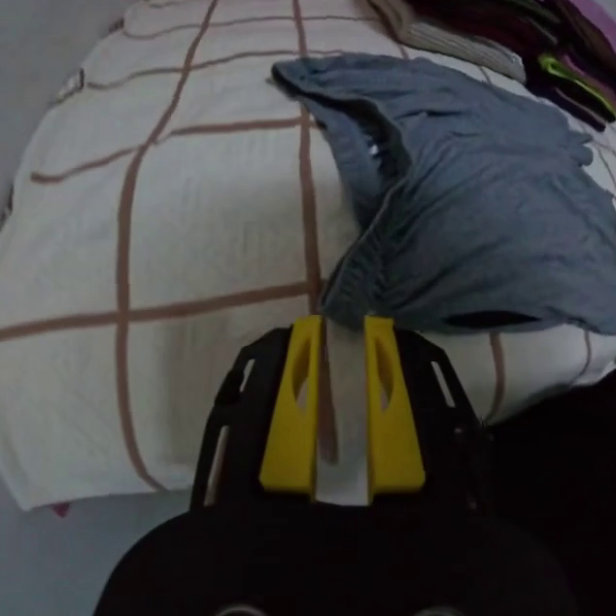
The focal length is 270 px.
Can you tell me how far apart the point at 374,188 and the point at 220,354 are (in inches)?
10.30

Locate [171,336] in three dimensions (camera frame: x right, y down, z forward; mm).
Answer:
(-151, 30, 281)

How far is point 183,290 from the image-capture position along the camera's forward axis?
0.289 metres

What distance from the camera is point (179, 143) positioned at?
1.017 ft

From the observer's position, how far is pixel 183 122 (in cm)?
32.4

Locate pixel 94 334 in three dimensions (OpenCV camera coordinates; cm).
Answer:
(-25.1, 2.7, 26.7)

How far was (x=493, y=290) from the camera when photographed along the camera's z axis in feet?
0.971

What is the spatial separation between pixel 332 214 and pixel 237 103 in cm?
23.7

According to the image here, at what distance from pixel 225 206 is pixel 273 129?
0.437 ft

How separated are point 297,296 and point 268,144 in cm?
20.9

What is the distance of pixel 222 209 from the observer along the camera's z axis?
0.999 ft

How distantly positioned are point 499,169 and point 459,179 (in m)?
0.101

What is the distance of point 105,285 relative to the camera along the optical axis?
0.904ft

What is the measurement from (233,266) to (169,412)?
0.176 m

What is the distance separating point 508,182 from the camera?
335 millimetres

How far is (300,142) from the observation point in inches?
12.94

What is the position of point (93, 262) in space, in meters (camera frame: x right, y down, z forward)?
(-0.259, -0.058, 0.273)

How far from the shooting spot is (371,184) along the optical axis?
0.313 metres
